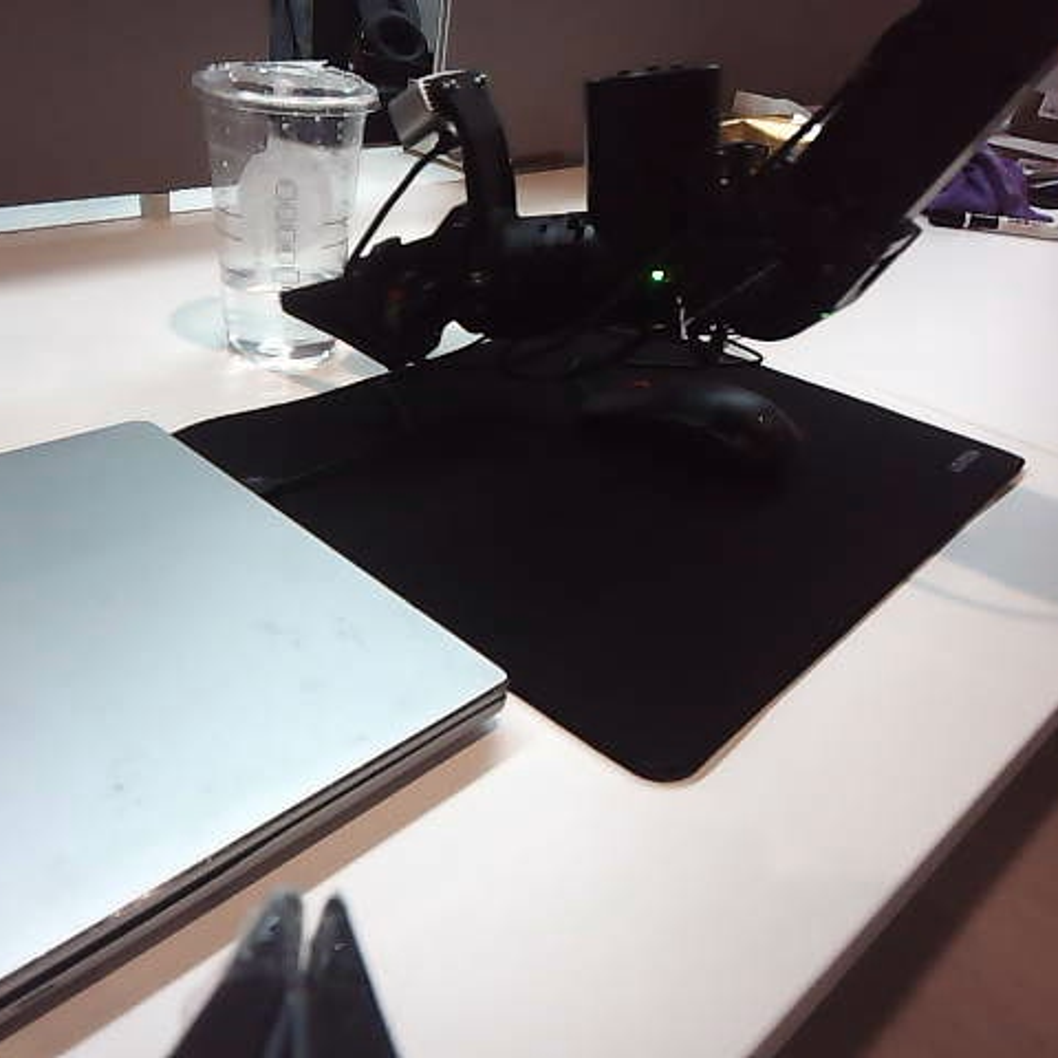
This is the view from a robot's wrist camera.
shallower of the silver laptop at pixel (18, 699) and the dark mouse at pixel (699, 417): The silver laptop
